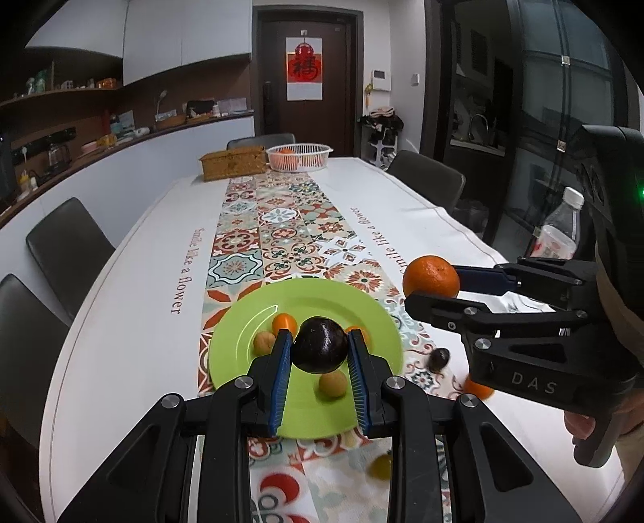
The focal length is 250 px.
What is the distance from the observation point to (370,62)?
1579 mm

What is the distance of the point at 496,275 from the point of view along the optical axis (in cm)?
13.0

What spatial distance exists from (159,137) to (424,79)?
2011 millimetres

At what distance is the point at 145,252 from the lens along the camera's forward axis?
457 millimetres

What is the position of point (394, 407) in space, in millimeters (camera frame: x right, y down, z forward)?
(24, 42, 67)

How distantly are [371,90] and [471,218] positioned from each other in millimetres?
1475

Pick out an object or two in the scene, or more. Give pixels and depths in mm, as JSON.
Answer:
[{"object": "round lime-green plastic plate", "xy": [374, 322], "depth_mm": 290}, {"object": "dark purple round fruit", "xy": [320, 344], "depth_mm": 107}]

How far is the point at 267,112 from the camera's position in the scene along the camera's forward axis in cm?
183.9

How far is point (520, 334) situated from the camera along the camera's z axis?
7.8cm

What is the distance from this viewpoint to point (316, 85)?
1.782m

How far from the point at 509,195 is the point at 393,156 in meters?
1.092

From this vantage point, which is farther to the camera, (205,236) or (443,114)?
(443,114)

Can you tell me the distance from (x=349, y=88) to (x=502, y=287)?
2444 millimetres

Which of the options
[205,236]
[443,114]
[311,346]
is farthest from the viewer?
[443,114]

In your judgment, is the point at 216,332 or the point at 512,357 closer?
the point at 512,357

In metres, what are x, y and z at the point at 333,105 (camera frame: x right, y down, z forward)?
(0.137, -1.572, 1.935)

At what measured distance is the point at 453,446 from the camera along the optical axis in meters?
0.053

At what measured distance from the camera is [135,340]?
0.895 feet
